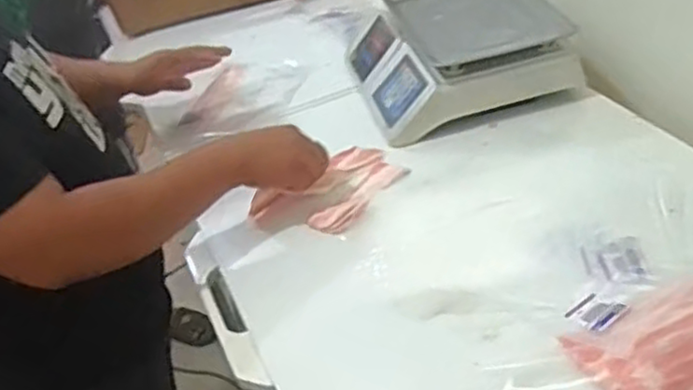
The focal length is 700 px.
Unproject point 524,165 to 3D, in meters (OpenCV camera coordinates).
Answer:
(0.245, -0.040, 0.942)

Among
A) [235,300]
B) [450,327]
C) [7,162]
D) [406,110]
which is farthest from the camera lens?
[7,162]

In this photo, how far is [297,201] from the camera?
3.251 ft

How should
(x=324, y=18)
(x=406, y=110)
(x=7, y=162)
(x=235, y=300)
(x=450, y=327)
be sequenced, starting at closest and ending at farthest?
(x=450, y=327)
(x=235, y=300)
(x=406, y=110)
(x=7, y=162)
(x=324, y=18)

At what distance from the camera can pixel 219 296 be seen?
88.1cm

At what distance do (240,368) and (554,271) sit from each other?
371mm

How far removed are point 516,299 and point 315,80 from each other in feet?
2.165

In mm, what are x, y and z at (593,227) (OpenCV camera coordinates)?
(301, 39, 822)

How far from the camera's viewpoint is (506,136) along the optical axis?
3.337 ft

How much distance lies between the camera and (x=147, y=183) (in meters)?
0.882

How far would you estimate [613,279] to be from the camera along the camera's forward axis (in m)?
0.742

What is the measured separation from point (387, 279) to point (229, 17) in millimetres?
986

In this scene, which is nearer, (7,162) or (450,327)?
(450,327)

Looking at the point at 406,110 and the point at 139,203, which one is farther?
the point at 406,110

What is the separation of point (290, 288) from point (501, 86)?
0.461 metres

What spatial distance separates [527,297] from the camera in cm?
75.1

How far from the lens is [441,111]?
3.455ft

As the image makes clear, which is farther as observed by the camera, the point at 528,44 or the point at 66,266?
the point at 528,44

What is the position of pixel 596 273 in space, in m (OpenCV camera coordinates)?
(0.283, 0.089, 0.760)

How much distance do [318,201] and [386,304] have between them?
0.758ft

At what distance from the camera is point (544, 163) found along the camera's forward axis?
938 mm

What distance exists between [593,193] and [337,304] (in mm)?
355

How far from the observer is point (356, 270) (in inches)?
33.40
